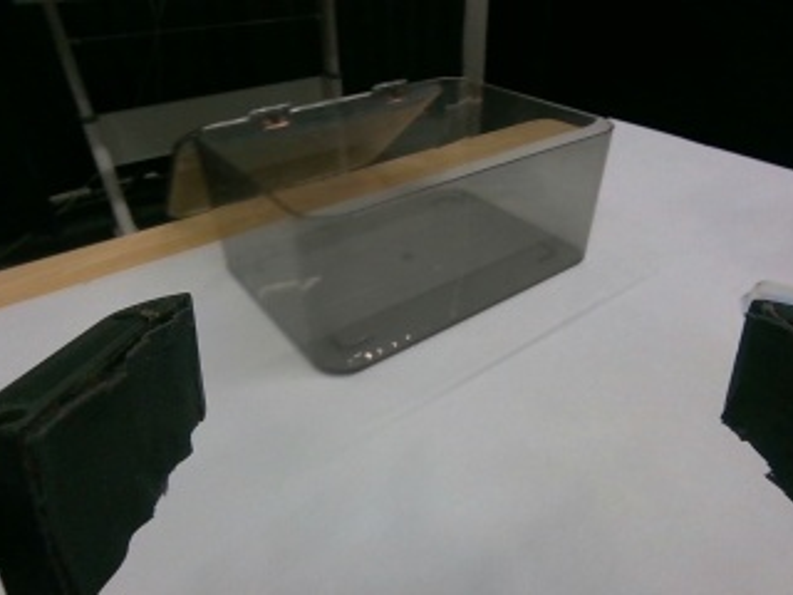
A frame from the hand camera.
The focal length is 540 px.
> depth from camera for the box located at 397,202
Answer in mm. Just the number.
258
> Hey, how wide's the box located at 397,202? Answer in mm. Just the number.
262
